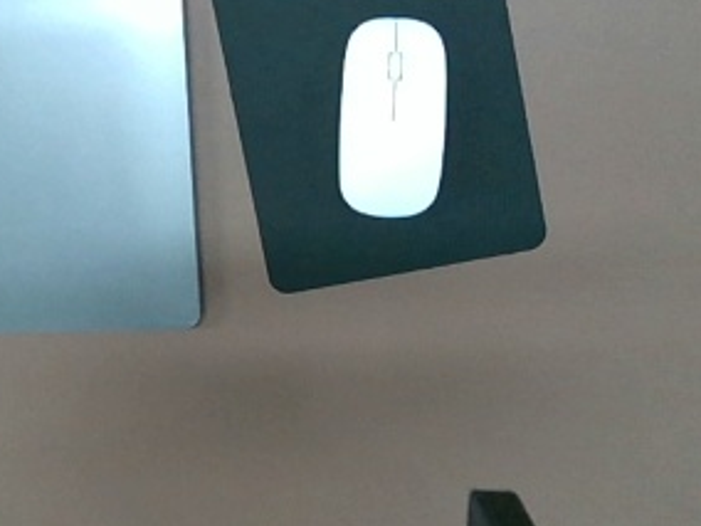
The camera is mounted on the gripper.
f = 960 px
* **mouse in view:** yes
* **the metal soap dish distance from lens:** no metal soap dish in view
